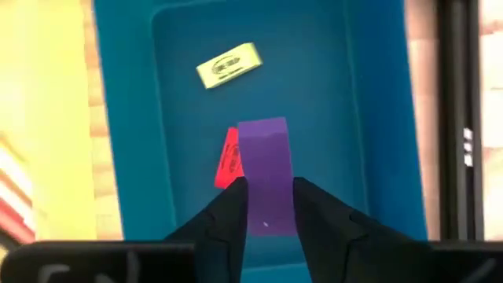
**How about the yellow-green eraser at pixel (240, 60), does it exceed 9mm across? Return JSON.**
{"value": true}

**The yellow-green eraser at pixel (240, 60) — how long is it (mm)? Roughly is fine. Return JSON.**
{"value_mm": 51}

